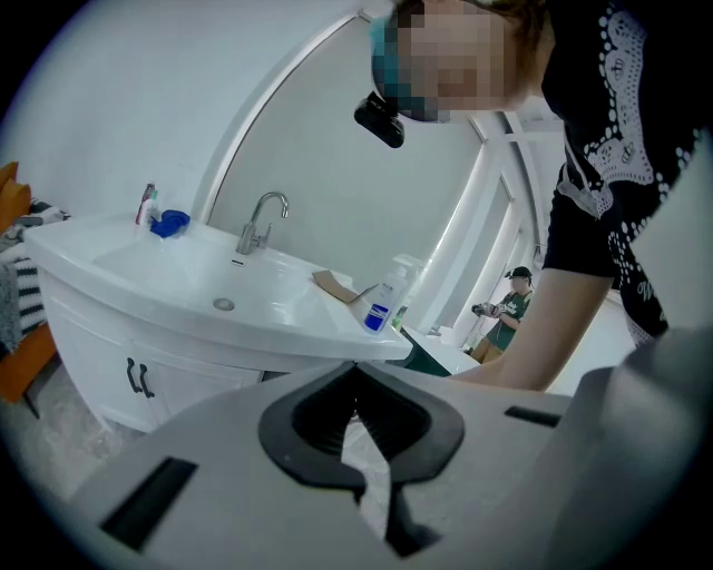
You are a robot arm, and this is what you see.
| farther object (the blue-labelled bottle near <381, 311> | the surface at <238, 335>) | The blue-labelled bottle near <381, 311> |
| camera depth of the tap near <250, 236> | 54.3 cm |
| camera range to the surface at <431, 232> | 124.8 cm |
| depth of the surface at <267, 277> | 56.9 cm |
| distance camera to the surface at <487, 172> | 111.4 cm |
